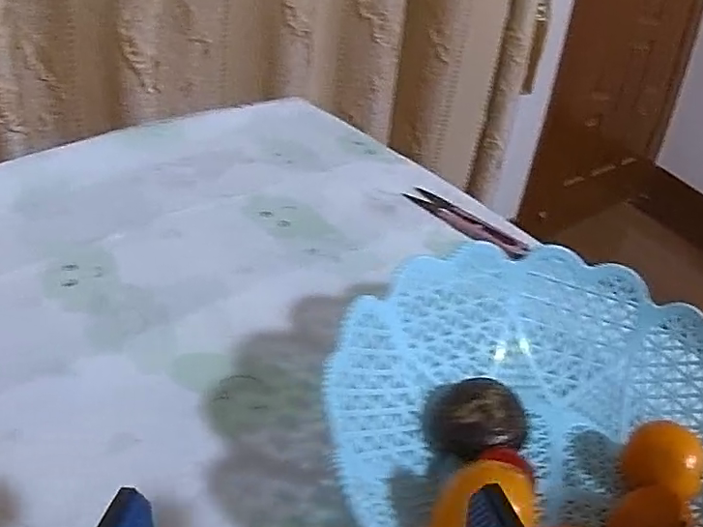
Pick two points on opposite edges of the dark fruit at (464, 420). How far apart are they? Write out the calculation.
True size: about 4.2 cm
Opposite edges: (425, 429), (522, 407)
Size in the image = sqrt((522 - 425)^2 + (429 - 407)^2) = 99 px
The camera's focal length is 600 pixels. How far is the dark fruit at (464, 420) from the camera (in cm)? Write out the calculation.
Depth = focal length * true size / size in the image = 600 * 4.2 / 99 = 25.5 cm
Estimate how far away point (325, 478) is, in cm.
24.0
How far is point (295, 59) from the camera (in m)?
0.703
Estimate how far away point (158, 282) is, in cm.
32.2
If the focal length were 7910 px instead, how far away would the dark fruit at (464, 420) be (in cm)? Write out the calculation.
Depth = focal length * true size / size in the image = 7910 * 4.2 / 99 = 335.6 cm
